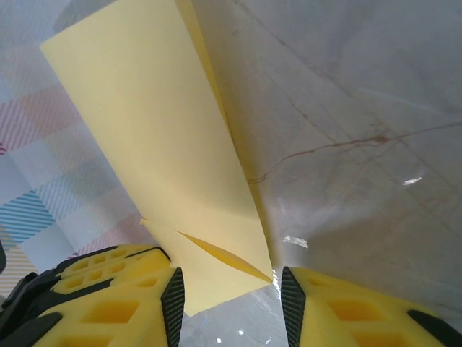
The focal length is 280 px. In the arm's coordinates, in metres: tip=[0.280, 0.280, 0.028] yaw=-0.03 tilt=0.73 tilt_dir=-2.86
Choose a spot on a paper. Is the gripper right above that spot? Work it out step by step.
Paper: pixel (128, 69)
Spot straight below the gripper: (265, 245)
Offset right in the picture: about -0.059 m
Offset up in the picture: about 0.053 m
Picture right, in the arm's axes = (cos(yaw), sin(yaw)) = (cos(-0.03), sin(-0.03)) = (1.000, -0.030)
Picture up, in the arm's axes = (-sin(yaw), cos(yaw)) = (0.030, 1.000)
Move = offset right * picture right + offset up * picture up = -0.059 * (1.000, -0.030) + 0.053 * (0.030, 1.000) = (-0.057, 0.055) m
Target = tip + move = (0.280, 0.280) + (-0.057, 0.055) = (0.223, 0.335) m
Distance to move = sqrt((-0.057)^2 + 0.055^2) = 0.079 m
Lined up (within 0.02 m)? 0.079 >= 0.02, so no
